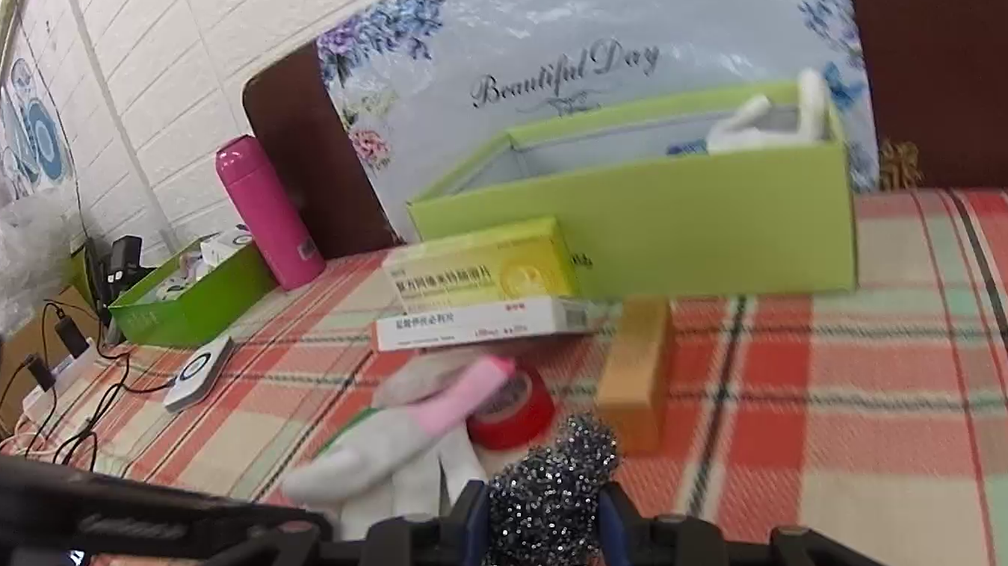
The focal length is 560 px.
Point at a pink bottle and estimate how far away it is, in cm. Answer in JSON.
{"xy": [263, 213], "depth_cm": 57.9}
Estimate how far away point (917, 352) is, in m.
0.232
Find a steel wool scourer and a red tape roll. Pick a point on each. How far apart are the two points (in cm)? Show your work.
Steel wool scourer: pixel (543, 534), depth: about 12.8 cm
Red tape roll: pixel (513, 411), depth: about 27.2 cm
Gap across the image: about 2.1 cm
Depth gap = 27.2 - 12.8 = 14.4 cm
Total distance = sqrt(gap across the image^2 + depth gap^2) = sqrt(2.1^2 + 14.4^2) = 14.6 cm
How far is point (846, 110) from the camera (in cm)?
34.5
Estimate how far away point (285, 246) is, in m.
0.607
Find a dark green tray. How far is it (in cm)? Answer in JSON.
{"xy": [188, 295], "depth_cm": 54.8}
